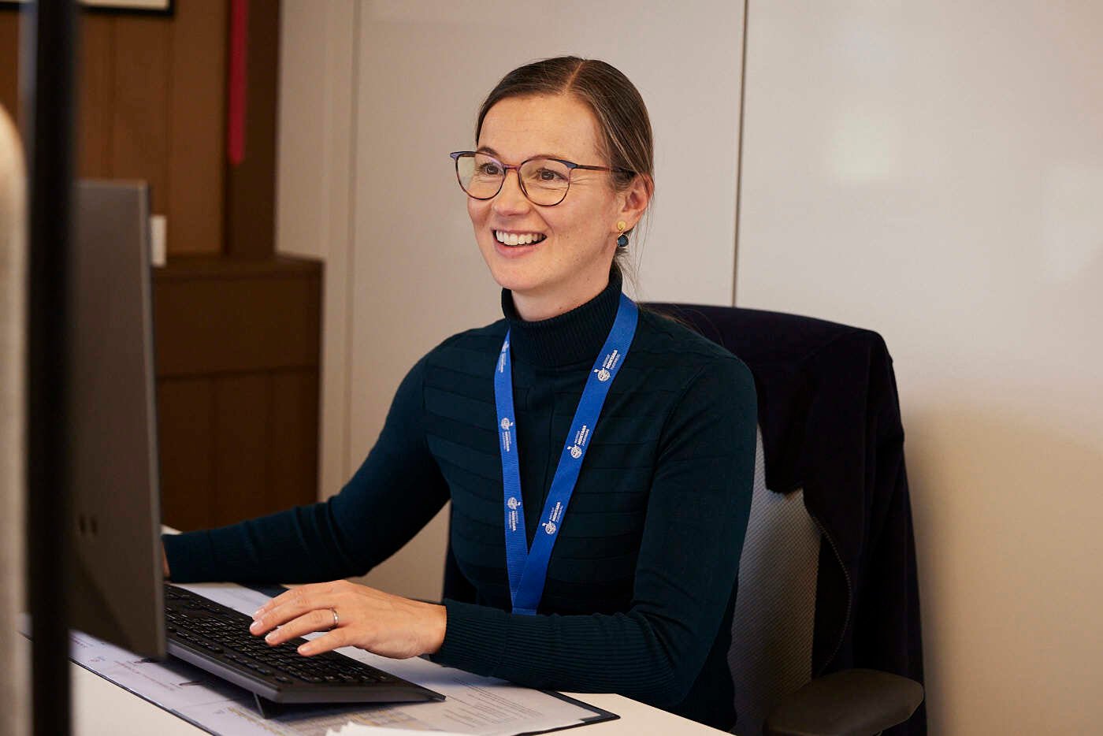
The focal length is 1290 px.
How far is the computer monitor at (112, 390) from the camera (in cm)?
89.6
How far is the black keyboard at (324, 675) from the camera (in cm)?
117.9
